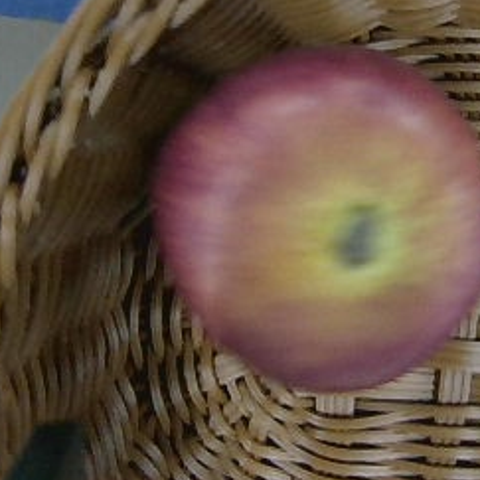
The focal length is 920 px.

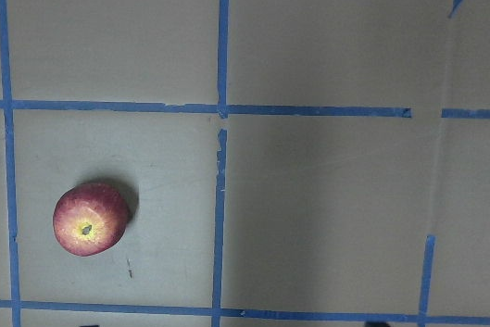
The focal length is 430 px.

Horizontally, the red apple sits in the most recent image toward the left.
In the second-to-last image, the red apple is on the right.
